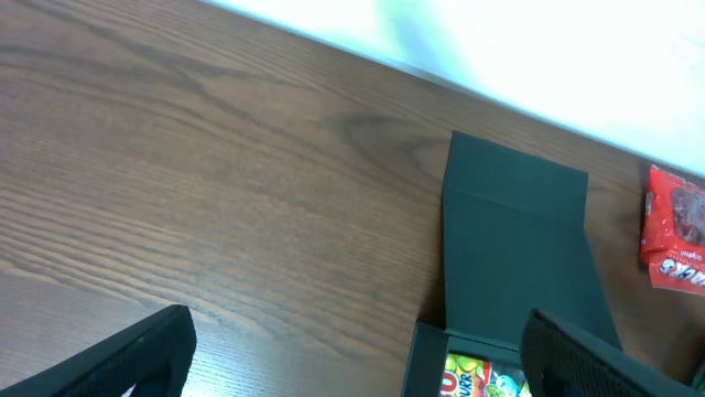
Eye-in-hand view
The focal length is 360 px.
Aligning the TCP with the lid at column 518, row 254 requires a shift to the right.
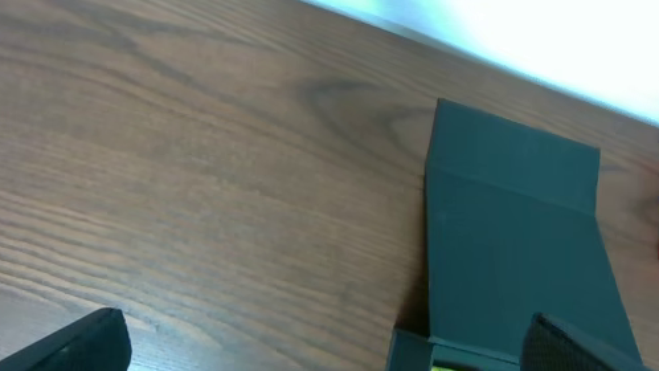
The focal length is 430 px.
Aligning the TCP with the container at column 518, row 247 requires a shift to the right.
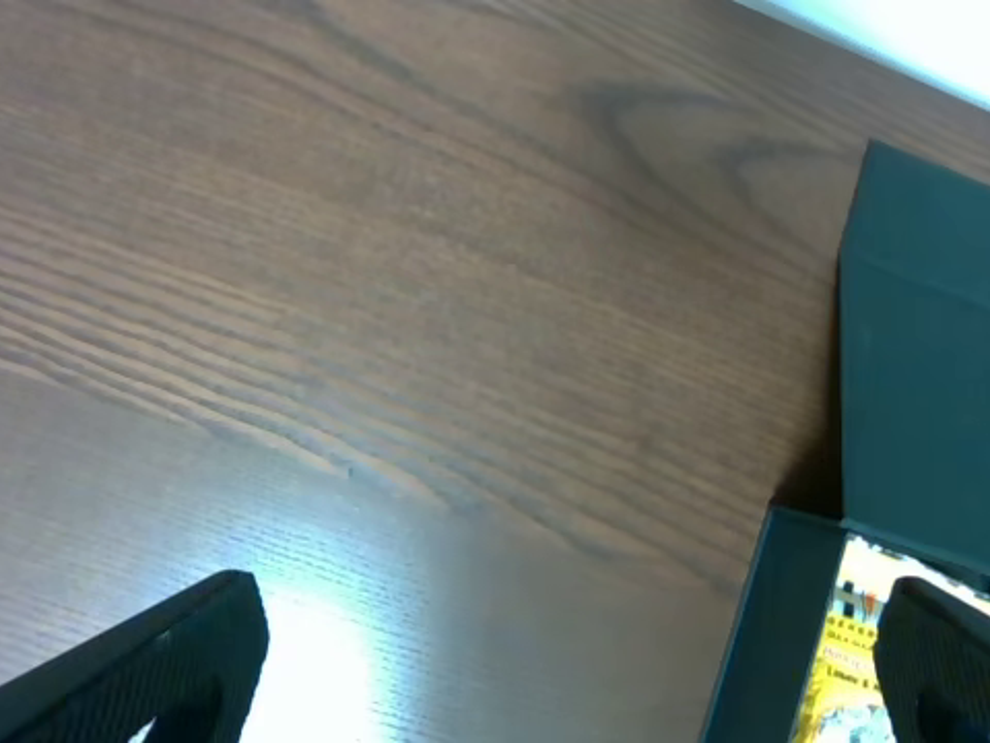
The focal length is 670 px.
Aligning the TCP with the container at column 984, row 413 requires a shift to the right.
